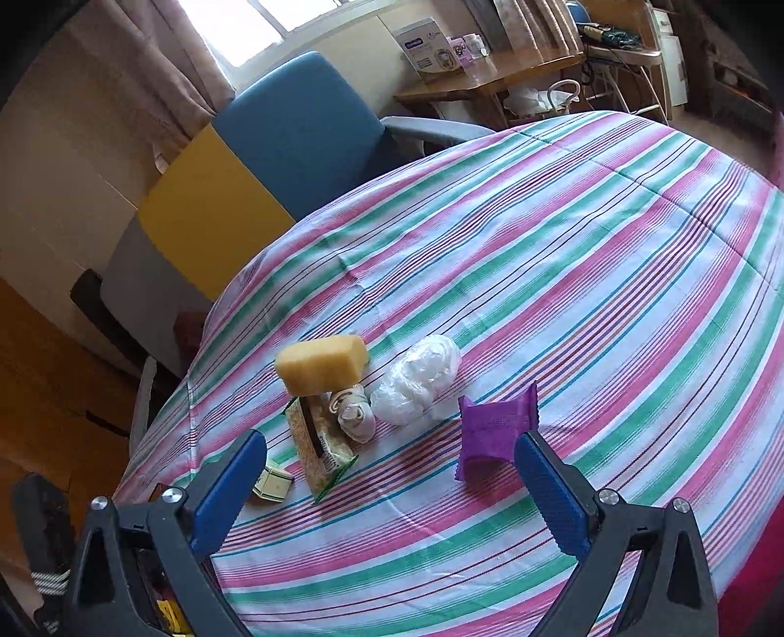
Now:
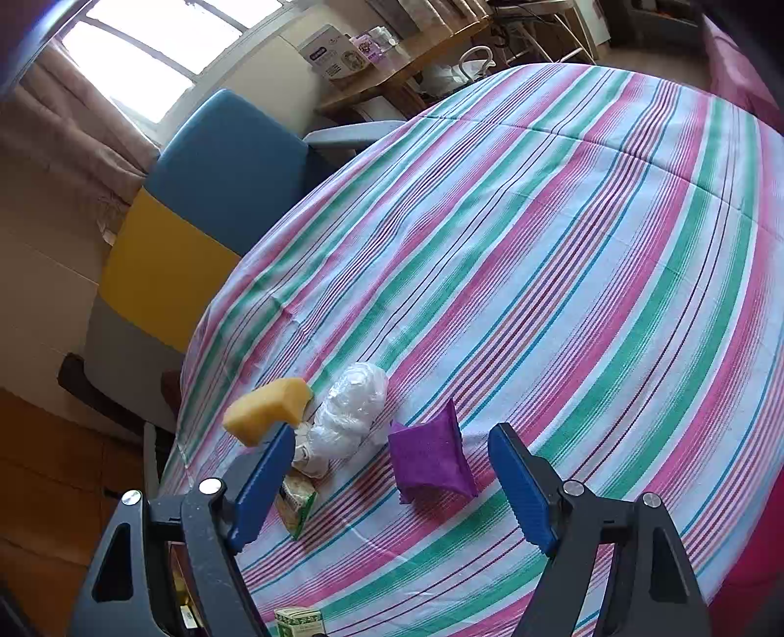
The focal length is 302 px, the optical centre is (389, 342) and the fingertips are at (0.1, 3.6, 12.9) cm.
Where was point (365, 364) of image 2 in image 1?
[445, 338]
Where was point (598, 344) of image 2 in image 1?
[653, 368]
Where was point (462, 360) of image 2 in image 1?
[535, 356]
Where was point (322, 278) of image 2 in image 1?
[397, 251]
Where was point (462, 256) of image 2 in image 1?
[545, 266]
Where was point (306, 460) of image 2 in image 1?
[358, 420]
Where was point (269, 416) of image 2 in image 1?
[327, 366]
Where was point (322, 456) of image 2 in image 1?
[378, 420]
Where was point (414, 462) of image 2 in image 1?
[492, 435]
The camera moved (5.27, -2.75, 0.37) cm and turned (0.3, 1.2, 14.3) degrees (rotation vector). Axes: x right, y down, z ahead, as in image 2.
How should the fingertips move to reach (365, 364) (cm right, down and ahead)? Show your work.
Same point in image 1: (445, 338)
Lens distortion: small
Corrected for the turn = (445, 338) rotated by (-0.3, -1.2, -14.3) degrees = (436, 327)
Parallax in x = 436 - 365 = 71 px
Pixels from centre = 436 - 389 = 47 px
Depth = (focal length × move right - pixels from centre × move ahead) / parallax = (302 × 5.27 - 47 × 0.37) / 71 = (1591.54 - 17.39) / 71 = 1574.15 / 71 = 22.2 cm
Right of the camera = (x - centre x) × depth / focal length = (365 - 389) × 22.2 / 302 = -1.8 cm
Down from the camera = (y - centre y) × depth / focal length = (364 - 342) × 22.2 / 302 = 1.6 cm
Offset = (right, down, depth) - fingertips = (-1.8, 1.6, 22.2) - (0.1, 3.6, 12.9) = (-1.9, -2.0, 9.3) cm
If I closed now, would that point be between the fingertips? no
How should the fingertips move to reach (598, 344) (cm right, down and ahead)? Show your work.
Same point in image 1: (653, 368)
Lens distortion: too large to triangulate
Estimated depth ≈ 14.7 cm
Right of the camera ≈ 12.3 cm
Down from the camera ≈ 0.1 cm
Offset = (right, down, depth) - fingertips = (12.3, 0.1, 14.7) - (0.1, 3.6, 12.9) = (12.2, -3.5, 1.8) cm
If I closed now, would that point be between the fingertips? no
